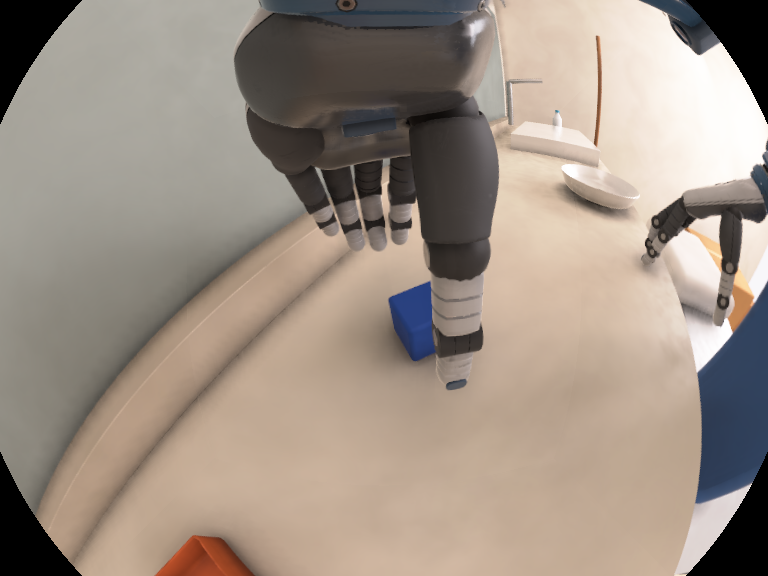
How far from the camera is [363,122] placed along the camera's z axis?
80mm

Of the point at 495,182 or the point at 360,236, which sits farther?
the point at 360,236

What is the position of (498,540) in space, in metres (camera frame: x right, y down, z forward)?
(0.082, 0.180, 0.100)

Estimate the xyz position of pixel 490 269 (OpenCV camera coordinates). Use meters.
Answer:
(0.143, -0.025, 0.316)

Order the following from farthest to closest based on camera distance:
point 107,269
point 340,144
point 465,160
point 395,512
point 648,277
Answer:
point 648,277 > point 107,269 > point 395,512 > point 340,144 > point 465,160

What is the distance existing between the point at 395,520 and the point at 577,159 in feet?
3.76

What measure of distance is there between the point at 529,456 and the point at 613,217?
1.753 ft

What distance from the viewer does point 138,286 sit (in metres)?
0.19

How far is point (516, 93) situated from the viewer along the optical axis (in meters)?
1.54

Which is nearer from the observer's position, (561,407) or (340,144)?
(340,144)

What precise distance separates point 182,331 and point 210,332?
36 mm

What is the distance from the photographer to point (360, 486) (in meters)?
0.15

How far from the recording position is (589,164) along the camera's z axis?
66.1cm

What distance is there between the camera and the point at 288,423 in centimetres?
20.2

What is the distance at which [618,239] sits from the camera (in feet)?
1.04

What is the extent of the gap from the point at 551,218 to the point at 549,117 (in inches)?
82.69

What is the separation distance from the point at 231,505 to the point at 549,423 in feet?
0.95

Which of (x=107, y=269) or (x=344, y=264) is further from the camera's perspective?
(x=344, y=264)

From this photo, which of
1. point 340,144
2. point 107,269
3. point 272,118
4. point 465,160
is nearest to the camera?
point 272,118

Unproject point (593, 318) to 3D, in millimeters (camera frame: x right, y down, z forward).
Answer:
(246, 36, 222)

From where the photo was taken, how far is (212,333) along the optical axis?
0.779 ft

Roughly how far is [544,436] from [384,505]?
0.14 meters

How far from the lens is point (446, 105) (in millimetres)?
68
